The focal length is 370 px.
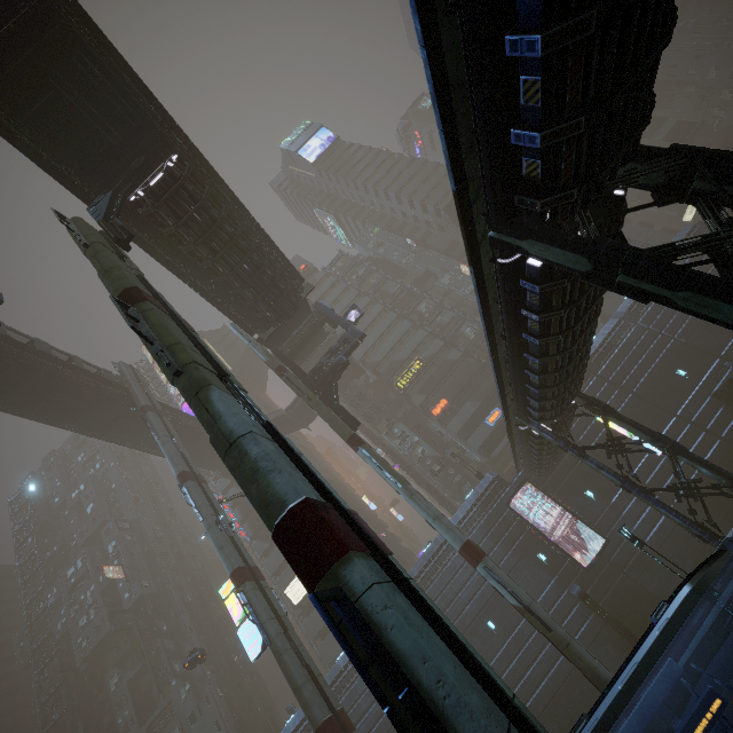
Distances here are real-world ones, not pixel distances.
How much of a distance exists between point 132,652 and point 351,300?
6027 cm

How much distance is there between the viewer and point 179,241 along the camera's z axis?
64.7 feet

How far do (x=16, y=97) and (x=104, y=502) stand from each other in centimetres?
7220

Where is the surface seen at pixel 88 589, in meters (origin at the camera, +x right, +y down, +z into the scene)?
(-42.58, 34.15, 56.19)

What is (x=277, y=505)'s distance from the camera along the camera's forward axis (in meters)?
5.76

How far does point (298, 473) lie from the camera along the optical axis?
6.71 meters

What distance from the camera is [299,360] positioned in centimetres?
3953

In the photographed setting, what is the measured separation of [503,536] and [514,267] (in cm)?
2636

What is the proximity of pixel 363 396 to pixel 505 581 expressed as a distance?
36592mm

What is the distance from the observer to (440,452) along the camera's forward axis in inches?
1821

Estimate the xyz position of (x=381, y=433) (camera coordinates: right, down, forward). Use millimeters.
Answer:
(2037, 8826, 48281)

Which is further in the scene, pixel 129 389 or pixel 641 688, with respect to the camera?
pixel 129 389

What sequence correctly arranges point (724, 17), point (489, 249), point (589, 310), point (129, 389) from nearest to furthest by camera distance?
point (489, 249)
point (589, 310)
point (129, 389)
point (724, 17)

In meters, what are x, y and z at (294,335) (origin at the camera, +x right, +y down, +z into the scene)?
(-6.67, -2.94, 34.16)

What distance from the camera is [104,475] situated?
70375 millimetres

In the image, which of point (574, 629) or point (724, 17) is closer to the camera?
point (574, 629)

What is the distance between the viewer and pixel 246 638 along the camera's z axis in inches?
827

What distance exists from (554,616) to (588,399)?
57.1 feet

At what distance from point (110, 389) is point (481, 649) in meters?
37.9

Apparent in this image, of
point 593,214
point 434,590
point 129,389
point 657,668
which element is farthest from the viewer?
point 129,389

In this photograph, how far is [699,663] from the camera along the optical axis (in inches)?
675

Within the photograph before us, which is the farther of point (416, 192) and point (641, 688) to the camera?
point (416, 192)

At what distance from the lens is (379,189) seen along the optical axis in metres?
67.2
